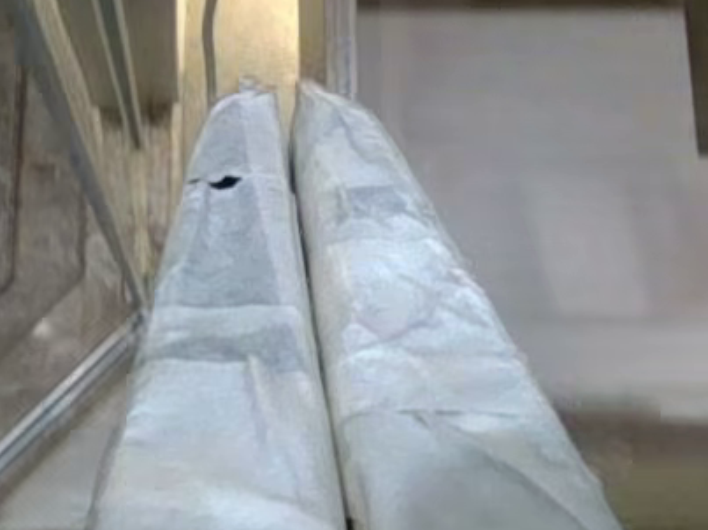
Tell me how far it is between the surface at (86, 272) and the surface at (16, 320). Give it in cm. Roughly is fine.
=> Taking depth into account, the surface at (86, 272) and the surface at (16, 320) are 6 centimeters apart.
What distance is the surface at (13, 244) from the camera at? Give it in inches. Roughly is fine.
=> The camera sees the surface at (13, 244) at a depth of 32 inches.
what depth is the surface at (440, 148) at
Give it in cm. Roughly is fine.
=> The camera sees the surface at (440, 148) at a depth of 67 centimeters.
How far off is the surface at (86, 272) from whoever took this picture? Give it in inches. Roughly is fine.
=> Relative to the camera, the surface at (86, 272) sits at a depth of 32 inches.
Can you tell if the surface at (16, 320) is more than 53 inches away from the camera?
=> no
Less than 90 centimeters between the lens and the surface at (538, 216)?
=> yes
